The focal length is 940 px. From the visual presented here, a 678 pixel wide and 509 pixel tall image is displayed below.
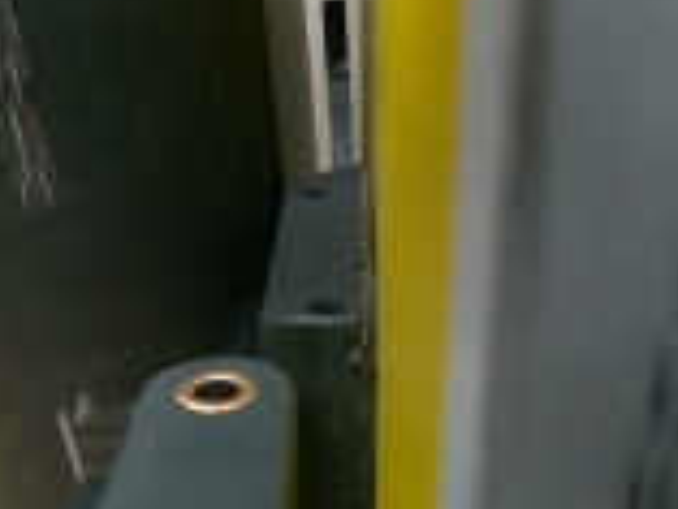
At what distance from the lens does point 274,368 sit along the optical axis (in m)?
0.08

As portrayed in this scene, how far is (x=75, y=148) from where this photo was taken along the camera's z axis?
77 millimetres

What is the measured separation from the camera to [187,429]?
0.07m

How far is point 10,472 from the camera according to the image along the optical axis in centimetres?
8.7

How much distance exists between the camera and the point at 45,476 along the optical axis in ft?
0.29

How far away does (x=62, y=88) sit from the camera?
0.07 meters

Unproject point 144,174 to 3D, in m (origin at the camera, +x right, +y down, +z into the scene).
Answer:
(-0.016, -0.007, 0.079)

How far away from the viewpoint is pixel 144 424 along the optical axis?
72 millimetres

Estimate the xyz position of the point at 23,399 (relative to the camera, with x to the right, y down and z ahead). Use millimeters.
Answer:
(-29, 13, 87)

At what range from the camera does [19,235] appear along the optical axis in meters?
0.08

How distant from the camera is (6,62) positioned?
73 mm
